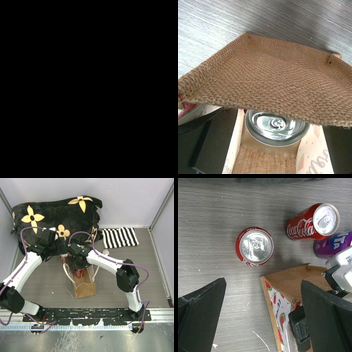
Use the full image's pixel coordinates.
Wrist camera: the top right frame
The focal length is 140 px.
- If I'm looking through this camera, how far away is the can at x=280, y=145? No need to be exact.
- Roughly 128 millimeters.
